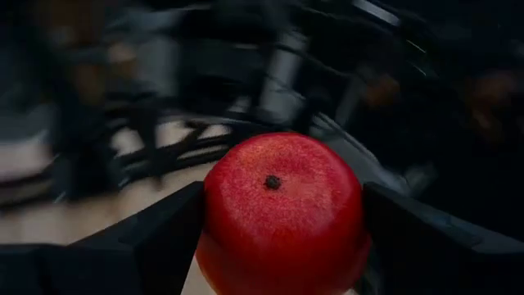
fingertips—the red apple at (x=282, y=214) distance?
I estimate 21 mm.
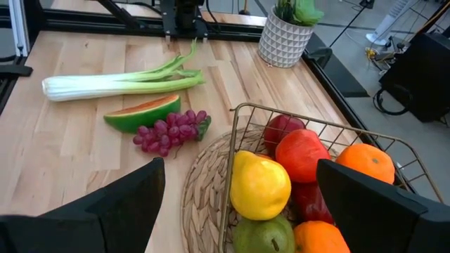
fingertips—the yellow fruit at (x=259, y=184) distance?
I estimate 155 mm.
